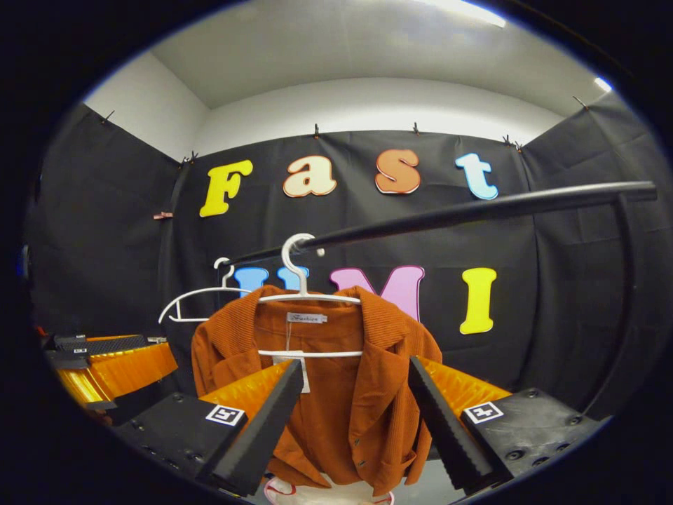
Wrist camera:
Q: What's the range from the camera to the rust-orange corduroy jacket seen at (352,414)? [m]
A: 0.257m.
Q: The surface at (445,177) — depth? [m]
A: 0.863m.
Q: If you measured straight from the surface at (385,368) to the black rail seen at (464,210) with a ruler, what would you get? [m]
A: 0.241m.
Q: Seen from the camera, which is farther off, the black rail seen at (464,210) or the surface at (385,368)?
A: The surface at (385,368).
Q: Work out whether the surface at (397,316) or the surface at (459,241) is the more distant one.
A: The surface at (459,241).
Q: Let me check the distance from the surface at (445,177) to the rust-orange corduroy jacket seen at (352,414). [m]
A: 1.011m.
Q: For this image, determine the depth of the surface at (390,92). [m]
A: 1.430m.
Q: Which is farther away in this picture, the surface at (298,142) or the surface at (499,120)?
A: The surface at (499,120).
